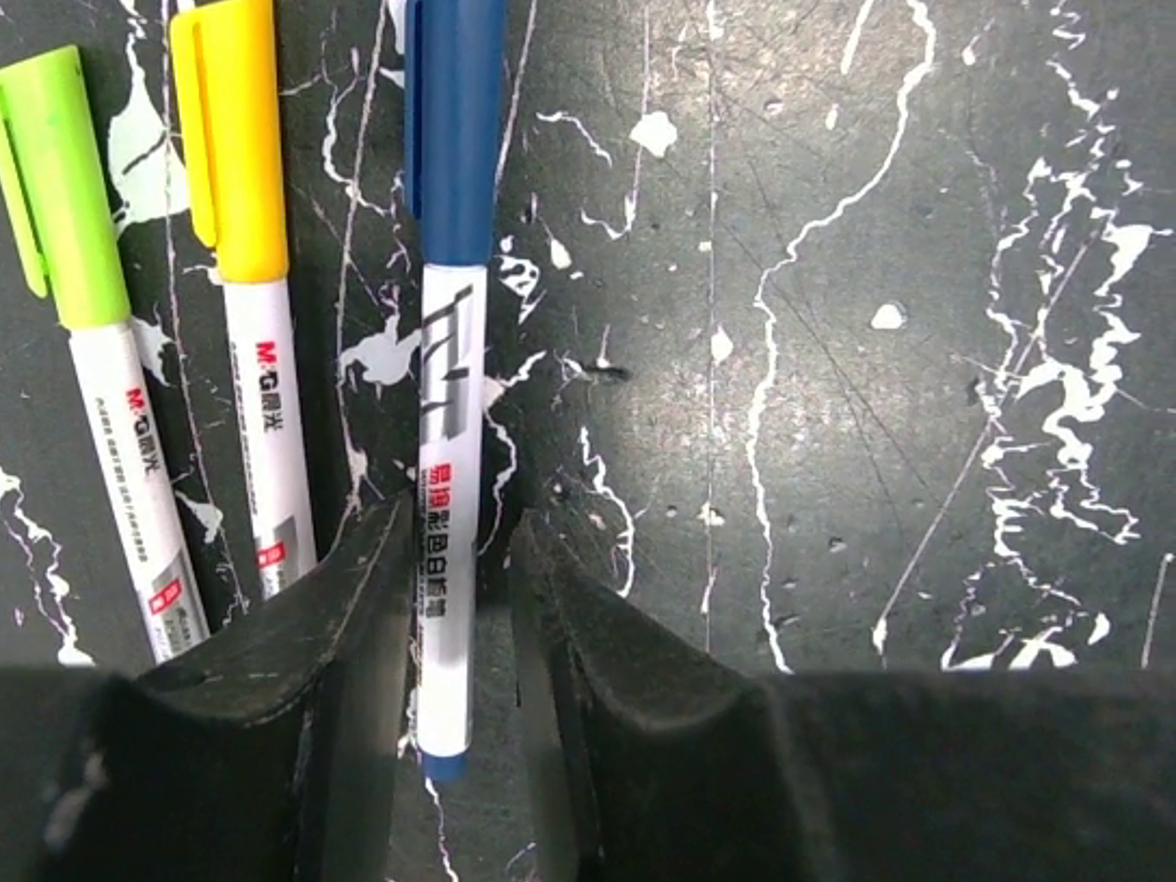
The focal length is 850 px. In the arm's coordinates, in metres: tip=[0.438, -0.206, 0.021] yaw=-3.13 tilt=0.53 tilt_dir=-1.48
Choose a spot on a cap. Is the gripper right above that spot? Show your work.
Cap: at (35, 104)
Where the gripper would land: (458, 519)
Error right in the image ≈ -0.062 m
Error up in the image ≈ 0.069 m
Image right, in the arm's axes = (cos(yaw), sin(yaw)) = (cos(-3.13), sin(-3.13)) = (-1.000, -0.012)
Image up, in the arm's axes = (-sin(yaw), cos(yaw)) = (0.012, -1.000)
Move = error right * image right + error up * image up = -0.062 * (-1.000, -0.012) + 0.069 * (0.012, -1.000) = (0.063, -0.068) m
Goal = tip + move = (0.438, -0.206) + (0.063, -0.068) = (0.501, -0.274) m
Length of the move = sqrt(0.063^2 + (-0.068)^2) = 0.093 m
Lined up (within 0.02 m)? 0.093 >= 0.02, so no
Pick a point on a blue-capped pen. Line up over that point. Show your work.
Blue-capped pen: at (457, 11)
Where the gripper would land: (458, 519)
Error right in the image ≈ 0.000 m
Error up in the image ≈ 0.081 m
Image right, in the arm's axes = (cos(yaw), sin(yaw)) = (cos(-3.13), sin(-3.13)) = (-1.000, -0.012)
Image up, in the arm's axes = (-sin(yaw), cos(yaw)) = (0.012, -1.000)
Move = error right * image right + error up * image up = 0.000 * (-1.000, -0.012) + 0.081 * (0.012, -1.000) = (0.001, -0.081) m
Goal = tip + move = (0.438, -0.206) + (0.001, -0.081) = (0.439, -0.287) m
Length of the move = sqrt(0.001^2 + (-0.081)^2) = 0.081 m
Lined up to begin with (within 0.02 m)? 0.081 >= 0.02, so no
